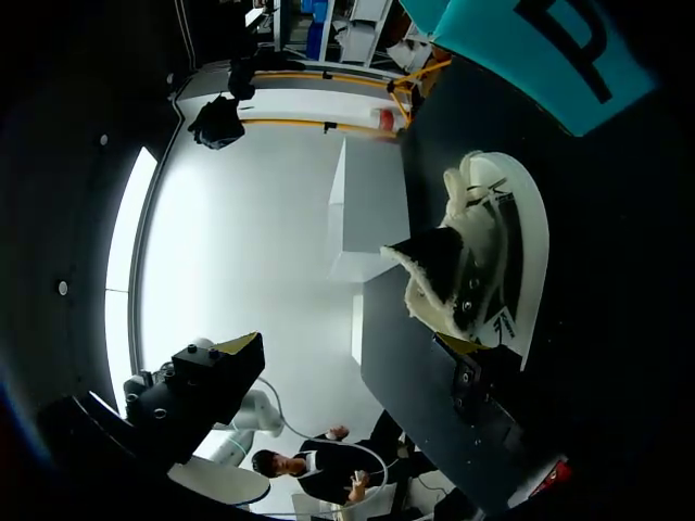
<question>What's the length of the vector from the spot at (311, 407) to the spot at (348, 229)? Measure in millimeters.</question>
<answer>1652 millimeters</answer>
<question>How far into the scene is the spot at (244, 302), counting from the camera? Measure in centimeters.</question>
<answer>154.4 centimeters</answer>
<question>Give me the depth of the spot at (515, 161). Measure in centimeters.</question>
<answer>16.2 centimeters</answer>
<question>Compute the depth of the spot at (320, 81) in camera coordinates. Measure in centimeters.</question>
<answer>167.4 centimeters</answer>
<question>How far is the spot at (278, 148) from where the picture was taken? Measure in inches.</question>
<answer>68.4 inches</answer>
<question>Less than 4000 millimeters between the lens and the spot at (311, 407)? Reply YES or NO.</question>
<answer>YES</answer>
